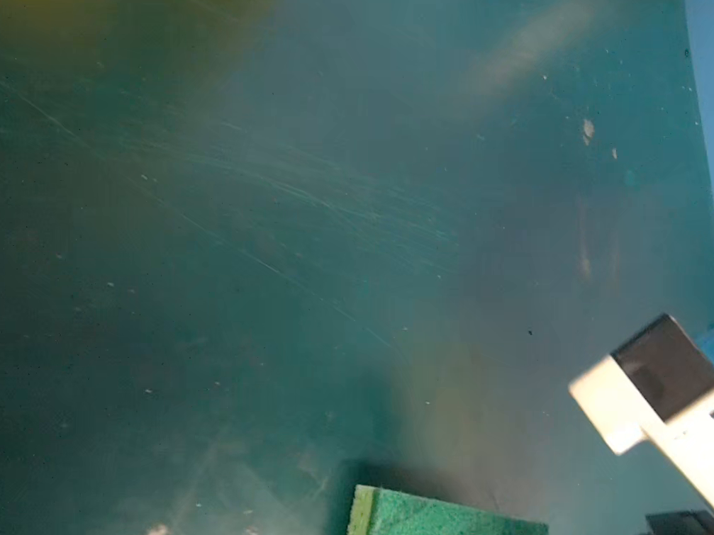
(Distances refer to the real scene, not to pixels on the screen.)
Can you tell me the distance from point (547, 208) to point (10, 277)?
27.6cm

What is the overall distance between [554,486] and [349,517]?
0.147 m

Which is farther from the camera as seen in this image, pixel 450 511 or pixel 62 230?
pixel 450 511

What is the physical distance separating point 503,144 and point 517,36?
0.259 ft

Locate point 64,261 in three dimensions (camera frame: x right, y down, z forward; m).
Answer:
(-0.083, 0.000, 0.154)

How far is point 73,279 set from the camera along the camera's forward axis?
0.505ft

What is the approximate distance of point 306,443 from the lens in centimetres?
18.0

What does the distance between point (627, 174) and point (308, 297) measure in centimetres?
33.1

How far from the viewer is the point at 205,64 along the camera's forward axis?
7.68 inches

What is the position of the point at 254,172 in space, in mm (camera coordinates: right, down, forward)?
(-37, -31, 195)

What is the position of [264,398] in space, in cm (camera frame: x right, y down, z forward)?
(-3.3, 4.5, 17.5)

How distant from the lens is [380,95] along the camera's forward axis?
0.798 feet

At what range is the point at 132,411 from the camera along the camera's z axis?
15.2cm

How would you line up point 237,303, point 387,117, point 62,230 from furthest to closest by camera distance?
point 387,117 > point 237,303 > point 62,230

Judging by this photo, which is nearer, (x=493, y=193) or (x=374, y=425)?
(x=374, y=425)

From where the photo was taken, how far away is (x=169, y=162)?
0.178m

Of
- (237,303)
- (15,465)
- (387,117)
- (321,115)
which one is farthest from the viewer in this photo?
(387,117)

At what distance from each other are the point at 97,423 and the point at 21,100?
0.088 meters

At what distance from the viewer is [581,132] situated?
36.0 cm

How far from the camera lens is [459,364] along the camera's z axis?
0.235 metres

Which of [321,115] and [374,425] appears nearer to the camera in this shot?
[374,425]

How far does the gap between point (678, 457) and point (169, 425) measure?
0.558 ft

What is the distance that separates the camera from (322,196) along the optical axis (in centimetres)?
21.0
